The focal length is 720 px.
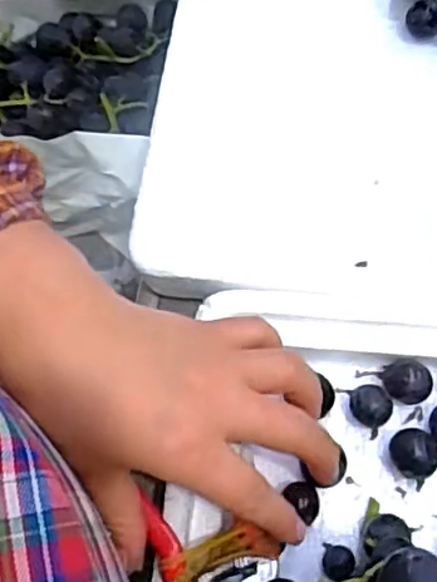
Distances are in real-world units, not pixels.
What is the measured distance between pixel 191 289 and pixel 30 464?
0.204 m

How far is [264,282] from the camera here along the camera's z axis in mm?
410

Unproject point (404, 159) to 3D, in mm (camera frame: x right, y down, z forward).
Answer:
(121, -85, 454)

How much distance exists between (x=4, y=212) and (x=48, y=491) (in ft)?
0.425

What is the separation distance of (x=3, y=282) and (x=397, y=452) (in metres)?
0.215

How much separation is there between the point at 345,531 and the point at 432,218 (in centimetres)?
18.9

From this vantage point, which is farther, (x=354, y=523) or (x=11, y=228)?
(x=354, y=523)

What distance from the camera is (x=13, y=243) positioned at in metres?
0.305

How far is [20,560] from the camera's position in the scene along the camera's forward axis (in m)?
0.213

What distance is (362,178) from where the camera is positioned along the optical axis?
0.452 metres

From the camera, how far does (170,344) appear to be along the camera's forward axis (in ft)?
1.069

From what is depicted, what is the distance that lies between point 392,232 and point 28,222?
0.214 metres

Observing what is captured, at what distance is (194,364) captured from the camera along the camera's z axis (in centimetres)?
32.4

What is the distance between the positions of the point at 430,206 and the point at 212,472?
222 mm

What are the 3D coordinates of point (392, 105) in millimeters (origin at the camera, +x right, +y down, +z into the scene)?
(119, -126, 478)

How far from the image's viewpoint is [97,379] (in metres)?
0.302

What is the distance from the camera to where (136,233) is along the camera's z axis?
0.433m

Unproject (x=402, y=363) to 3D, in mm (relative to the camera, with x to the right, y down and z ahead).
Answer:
(102, 40, 392)

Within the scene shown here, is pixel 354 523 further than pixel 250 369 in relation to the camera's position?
Yes

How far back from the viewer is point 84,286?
1.044ft
